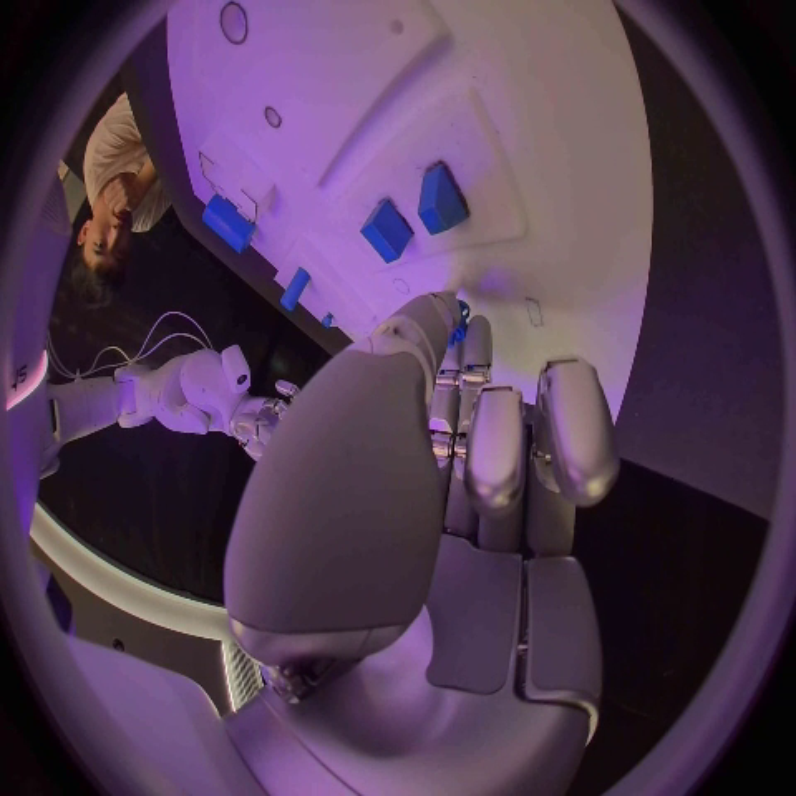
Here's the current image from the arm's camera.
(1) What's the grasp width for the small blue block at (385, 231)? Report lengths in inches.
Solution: 0.9
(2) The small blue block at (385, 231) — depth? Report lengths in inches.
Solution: 3.9
